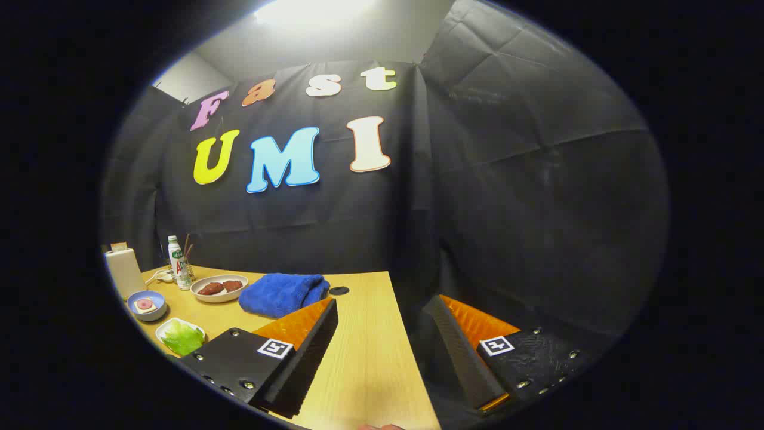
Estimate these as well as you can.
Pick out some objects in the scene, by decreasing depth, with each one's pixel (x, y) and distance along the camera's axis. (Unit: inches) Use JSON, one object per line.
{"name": "blue letter m", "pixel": [298, 152], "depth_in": 27.5}
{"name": "blue towel", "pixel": [276, 295], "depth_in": 13.0}

